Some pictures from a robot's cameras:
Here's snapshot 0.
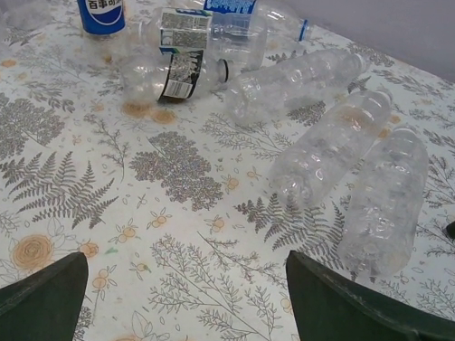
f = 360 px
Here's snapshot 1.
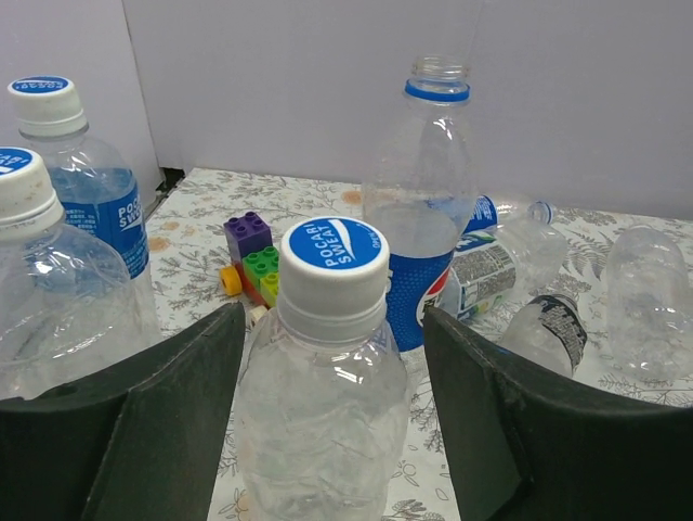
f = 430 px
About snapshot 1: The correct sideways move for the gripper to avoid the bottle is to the right.
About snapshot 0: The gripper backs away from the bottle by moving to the left.
